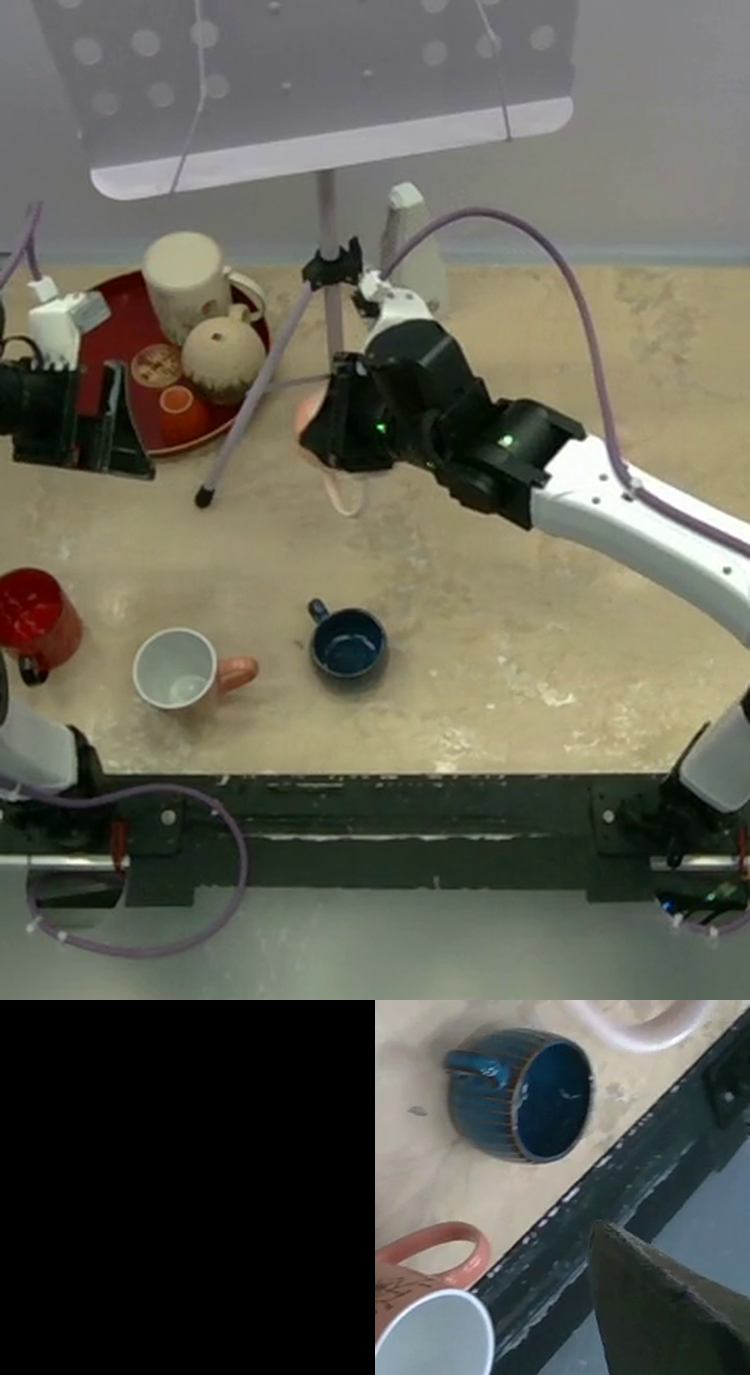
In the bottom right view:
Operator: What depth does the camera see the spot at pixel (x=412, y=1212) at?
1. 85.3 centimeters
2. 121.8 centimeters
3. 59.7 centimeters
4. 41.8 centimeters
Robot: 4
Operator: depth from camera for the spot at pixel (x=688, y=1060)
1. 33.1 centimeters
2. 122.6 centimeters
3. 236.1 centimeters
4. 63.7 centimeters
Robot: 4
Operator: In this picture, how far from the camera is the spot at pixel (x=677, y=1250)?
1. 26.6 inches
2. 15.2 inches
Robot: 1
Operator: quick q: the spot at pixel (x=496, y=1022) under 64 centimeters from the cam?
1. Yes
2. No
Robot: 1
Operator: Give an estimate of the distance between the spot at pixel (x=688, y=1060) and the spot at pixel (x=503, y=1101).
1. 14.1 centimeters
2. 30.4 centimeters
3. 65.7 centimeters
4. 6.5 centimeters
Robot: 2
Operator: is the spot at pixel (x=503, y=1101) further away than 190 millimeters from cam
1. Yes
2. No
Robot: 1
